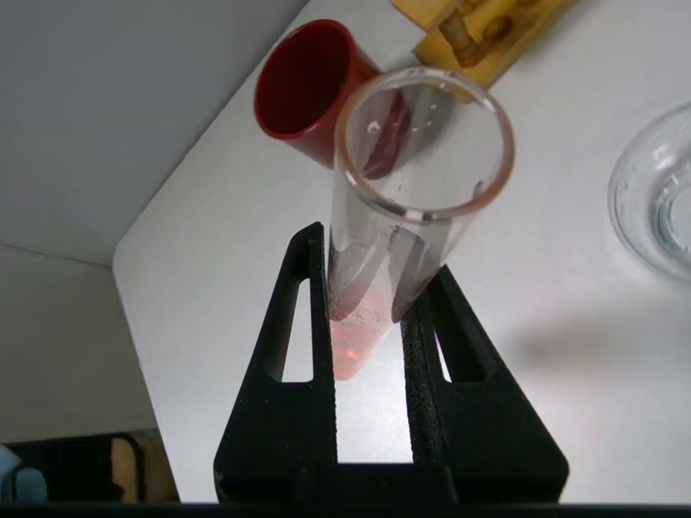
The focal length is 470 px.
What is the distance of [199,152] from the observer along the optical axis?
0.504 meters

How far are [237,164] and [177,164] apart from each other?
10.1 cm

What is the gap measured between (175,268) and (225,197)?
0.314 ft

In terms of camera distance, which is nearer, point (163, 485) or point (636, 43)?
point (636, 43)

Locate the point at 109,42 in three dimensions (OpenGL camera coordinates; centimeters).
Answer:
(-20.4, 18.7, -38.6)

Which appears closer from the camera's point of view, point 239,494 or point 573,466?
point 239,494

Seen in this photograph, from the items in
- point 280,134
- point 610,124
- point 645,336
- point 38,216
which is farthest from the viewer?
point 38,216

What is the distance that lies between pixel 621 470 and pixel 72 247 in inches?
21.51

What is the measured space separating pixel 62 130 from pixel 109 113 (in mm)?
45

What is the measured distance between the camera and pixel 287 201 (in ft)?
1.346

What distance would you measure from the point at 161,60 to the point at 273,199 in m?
0.169

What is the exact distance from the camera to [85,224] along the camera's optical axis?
1.664 feet

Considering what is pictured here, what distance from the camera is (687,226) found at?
0.244 meters

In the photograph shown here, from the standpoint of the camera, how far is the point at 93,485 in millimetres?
995

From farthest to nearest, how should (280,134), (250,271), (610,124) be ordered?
(250,271), (280,134), (610,124)

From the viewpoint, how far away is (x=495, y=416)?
0.249 ft

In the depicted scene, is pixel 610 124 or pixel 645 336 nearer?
pixel 645 336

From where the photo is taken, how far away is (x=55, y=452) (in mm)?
956

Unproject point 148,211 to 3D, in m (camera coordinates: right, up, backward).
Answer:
(-0.233, 0.056, -0.535)

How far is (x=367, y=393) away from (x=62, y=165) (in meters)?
0.369

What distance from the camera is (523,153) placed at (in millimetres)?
301

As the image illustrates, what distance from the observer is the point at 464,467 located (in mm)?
68

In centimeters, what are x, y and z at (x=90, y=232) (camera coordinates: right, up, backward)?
(-29.5, 3.1, -51.7)
